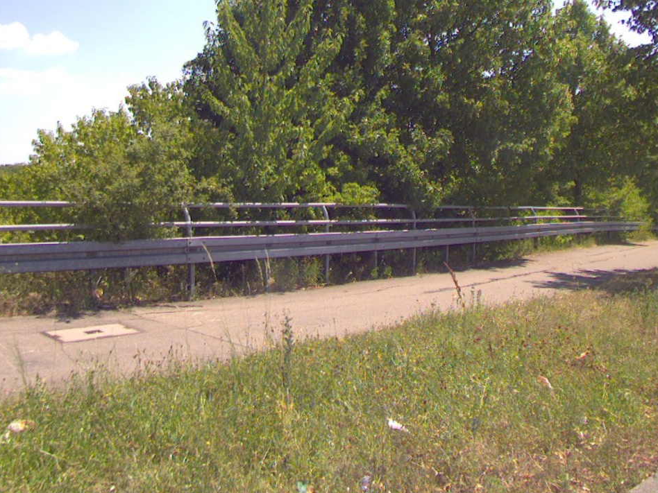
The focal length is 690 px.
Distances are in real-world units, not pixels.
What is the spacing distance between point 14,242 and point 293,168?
470 centimetres

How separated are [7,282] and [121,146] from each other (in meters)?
2.26

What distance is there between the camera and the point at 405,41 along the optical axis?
13.6 m

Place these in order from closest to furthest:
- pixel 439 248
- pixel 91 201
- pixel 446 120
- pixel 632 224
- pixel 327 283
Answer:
pixel 91 201
pixel 327 283
pixel 439 248
pixel 446 120
pixel 632 224

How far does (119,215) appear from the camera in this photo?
773 cm

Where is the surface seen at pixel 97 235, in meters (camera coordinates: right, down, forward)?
(-2.64, -0.11, 7.66)

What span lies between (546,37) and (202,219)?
10256 mm

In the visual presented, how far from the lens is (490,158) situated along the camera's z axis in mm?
15596

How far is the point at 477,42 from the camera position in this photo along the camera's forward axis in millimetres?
15882

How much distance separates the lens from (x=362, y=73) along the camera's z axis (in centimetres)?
1384

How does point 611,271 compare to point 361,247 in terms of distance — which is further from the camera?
point 611,271

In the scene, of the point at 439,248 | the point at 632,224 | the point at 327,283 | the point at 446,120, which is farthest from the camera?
the point at 632,224

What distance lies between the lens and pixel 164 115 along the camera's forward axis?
9322mm

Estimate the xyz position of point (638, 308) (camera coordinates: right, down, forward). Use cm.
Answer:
(330, 62, 785)

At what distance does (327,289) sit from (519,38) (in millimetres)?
8530

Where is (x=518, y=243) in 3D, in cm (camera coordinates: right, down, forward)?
(457, -12, 1730)

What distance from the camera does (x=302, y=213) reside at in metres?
10.5

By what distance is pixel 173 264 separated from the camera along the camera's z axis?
8.59 meters

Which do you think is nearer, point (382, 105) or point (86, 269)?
point (86, 269)

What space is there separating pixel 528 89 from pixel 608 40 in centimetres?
1227

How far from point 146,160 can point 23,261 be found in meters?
2.29

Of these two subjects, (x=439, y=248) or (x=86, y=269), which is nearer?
(x=86, y=269)

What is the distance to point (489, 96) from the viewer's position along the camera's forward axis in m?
14.0
